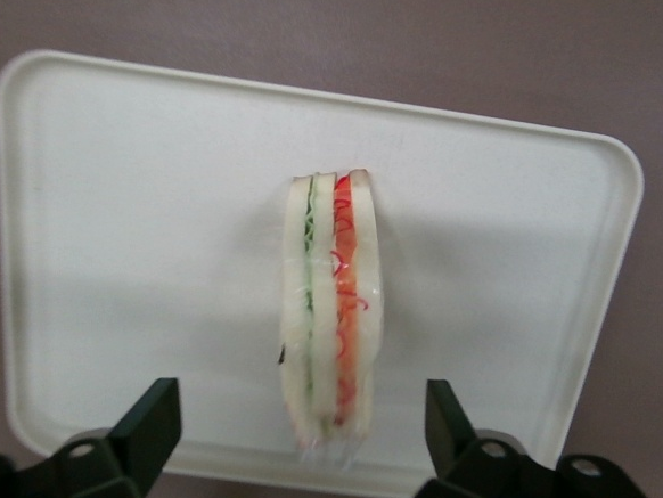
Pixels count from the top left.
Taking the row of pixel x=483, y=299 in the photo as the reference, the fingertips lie below it.
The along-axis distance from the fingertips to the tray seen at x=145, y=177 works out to 119 millimeters.
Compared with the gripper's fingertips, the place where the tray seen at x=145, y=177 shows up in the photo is higher.
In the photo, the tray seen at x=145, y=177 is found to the left of the gripper.
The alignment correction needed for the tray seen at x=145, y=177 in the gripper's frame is 105 millimeters to the left and 76 millimeters up.
